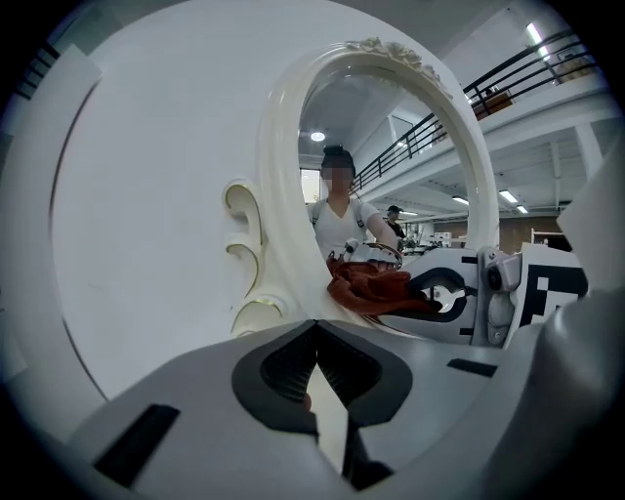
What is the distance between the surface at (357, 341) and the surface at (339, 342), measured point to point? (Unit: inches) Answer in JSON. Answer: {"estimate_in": 0.4}
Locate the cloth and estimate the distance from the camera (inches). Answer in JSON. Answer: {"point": [376, 290], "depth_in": 5.4}
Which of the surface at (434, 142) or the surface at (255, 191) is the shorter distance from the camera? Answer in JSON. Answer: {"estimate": "surface at (255, 191)"}
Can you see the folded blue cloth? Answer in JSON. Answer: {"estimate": false}
